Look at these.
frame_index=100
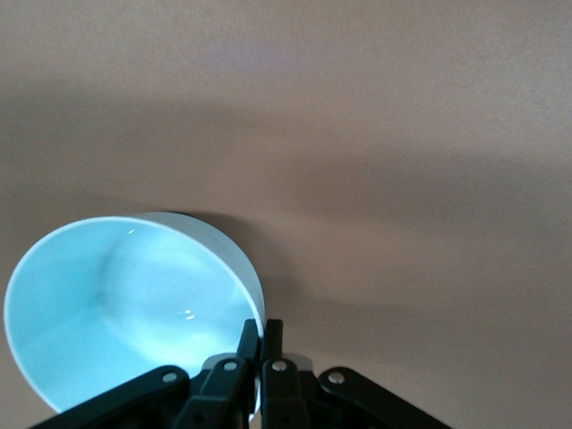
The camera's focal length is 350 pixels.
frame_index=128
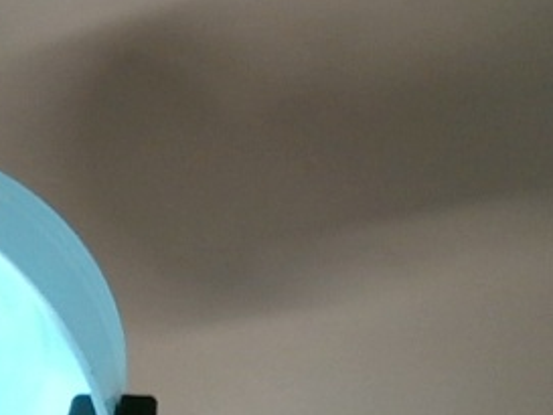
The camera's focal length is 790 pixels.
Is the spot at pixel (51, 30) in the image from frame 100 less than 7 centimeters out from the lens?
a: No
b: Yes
a: No
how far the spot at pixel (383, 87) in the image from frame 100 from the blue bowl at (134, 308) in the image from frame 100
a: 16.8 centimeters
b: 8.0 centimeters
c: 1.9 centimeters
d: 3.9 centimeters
a: 16.8 centimeters
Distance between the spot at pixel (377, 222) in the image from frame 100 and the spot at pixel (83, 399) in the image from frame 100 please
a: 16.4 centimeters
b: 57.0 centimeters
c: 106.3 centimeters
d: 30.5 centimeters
a: 16.4 centimeters
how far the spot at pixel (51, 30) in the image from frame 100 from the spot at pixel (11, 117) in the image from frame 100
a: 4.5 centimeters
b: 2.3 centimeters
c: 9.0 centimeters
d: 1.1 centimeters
a: 4.5 centimeters
